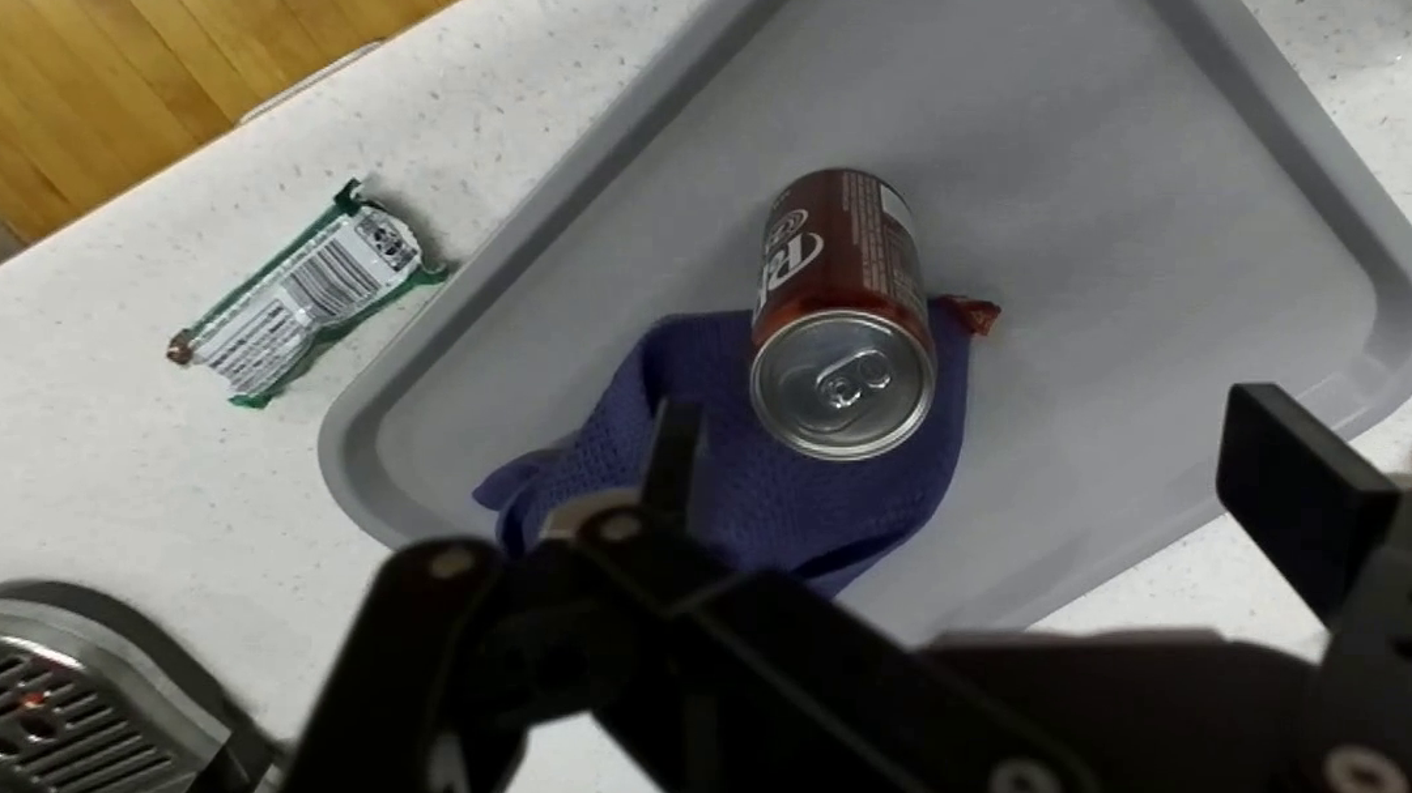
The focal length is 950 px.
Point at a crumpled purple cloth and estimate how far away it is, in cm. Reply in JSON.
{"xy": [843, 514], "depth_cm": 38.4}
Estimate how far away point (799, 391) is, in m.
0.281
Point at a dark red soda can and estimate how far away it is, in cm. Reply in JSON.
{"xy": [843, 254], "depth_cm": 29.1}
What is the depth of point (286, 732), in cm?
55.2
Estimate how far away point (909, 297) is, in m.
0.285
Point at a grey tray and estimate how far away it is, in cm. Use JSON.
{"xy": [1053, 82], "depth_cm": 33.6}
